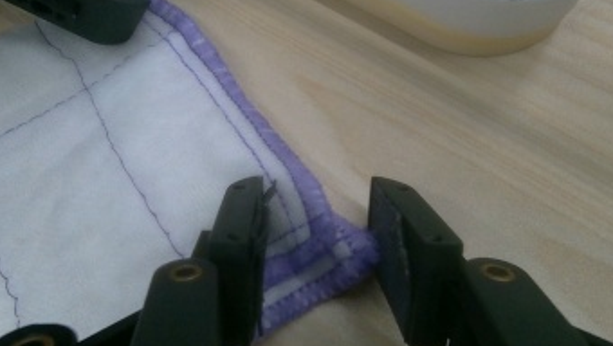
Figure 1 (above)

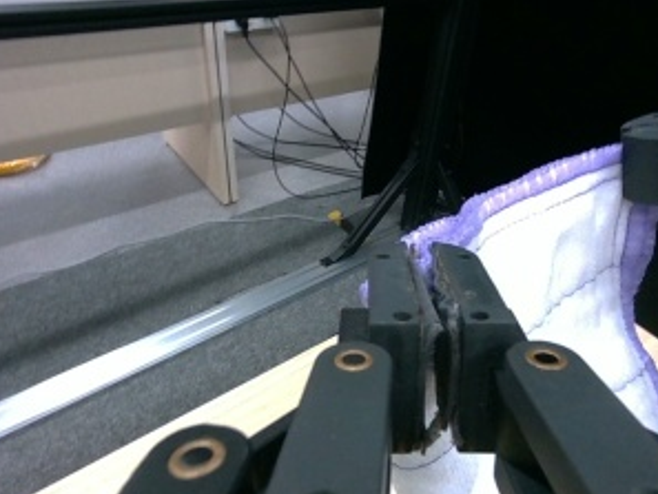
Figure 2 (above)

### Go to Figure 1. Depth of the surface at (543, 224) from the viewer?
12 cm

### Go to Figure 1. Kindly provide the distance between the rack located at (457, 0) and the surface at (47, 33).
14 cm

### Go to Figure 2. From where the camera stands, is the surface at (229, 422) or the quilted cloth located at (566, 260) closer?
The quilted cloth located at (566, 260)

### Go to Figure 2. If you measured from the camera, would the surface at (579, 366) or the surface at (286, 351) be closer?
The surface at (579, 366)

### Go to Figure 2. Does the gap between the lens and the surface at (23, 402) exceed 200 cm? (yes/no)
No

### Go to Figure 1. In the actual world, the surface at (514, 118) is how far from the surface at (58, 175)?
14 cm

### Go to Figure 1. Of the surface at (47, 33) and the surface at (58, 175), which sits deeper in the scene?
The surface at (47, 33)

